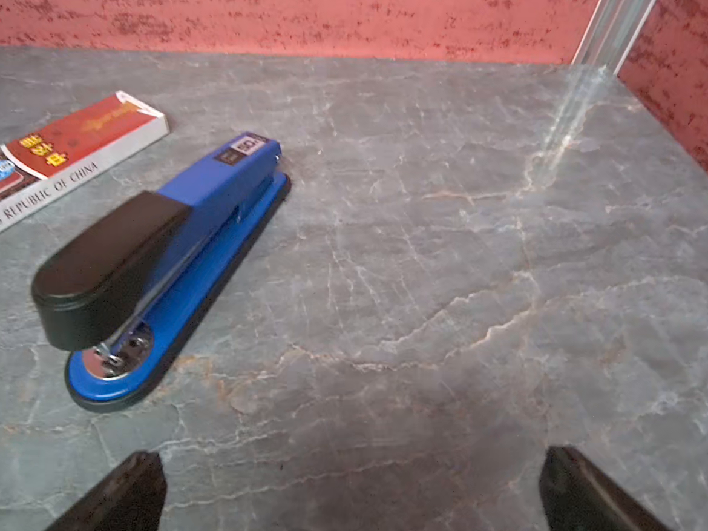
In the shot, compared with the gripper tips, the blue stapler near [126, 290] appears higher.
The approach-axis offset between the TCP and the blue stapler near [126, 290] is 0.07 meters.
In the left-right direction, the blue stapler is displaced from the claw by 0.08 meters left.
